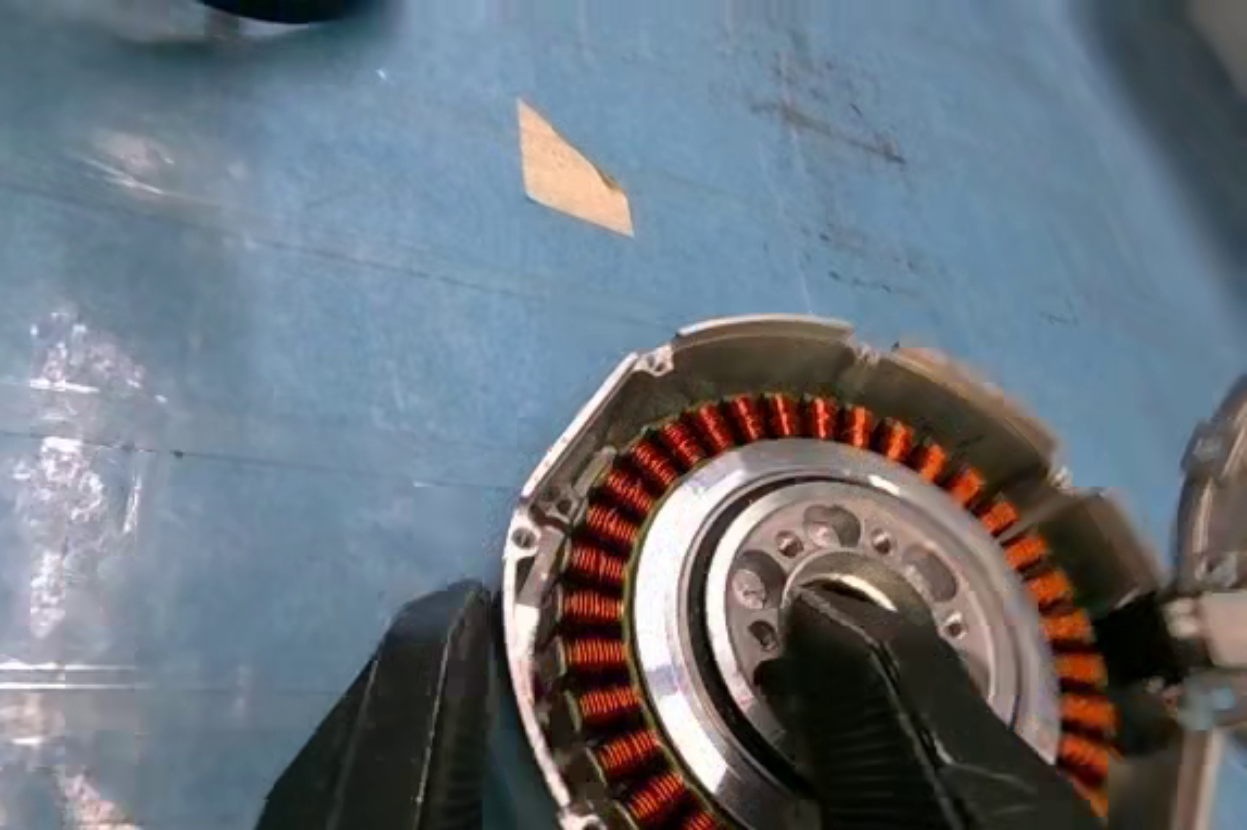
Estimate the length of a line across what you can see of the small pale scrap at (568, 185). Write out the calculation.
Actual span ≈ 2.8 cm
Endpoints: (520, 142), (622, 234)
Span in pixels = √((622 − 520)² + (234 − 142)²) = 137 px
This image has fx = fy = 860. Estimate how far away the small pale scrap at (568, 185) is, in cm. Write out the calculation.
Distance = focal length × actual span ÷ span in pixels = 860 × 2.8 ÷ 137 = 17.6 cm
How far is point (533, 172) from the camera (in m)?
0.171
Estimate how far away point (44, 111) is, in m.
0.130
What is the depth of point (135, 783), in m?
0.102
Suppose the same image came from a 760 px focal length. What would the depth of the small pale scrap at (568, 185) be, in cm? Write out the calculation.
Distance = focal length × actual span ÷ span in pixels = 760 × 2.8 ÷ 137 = 15.5 cm
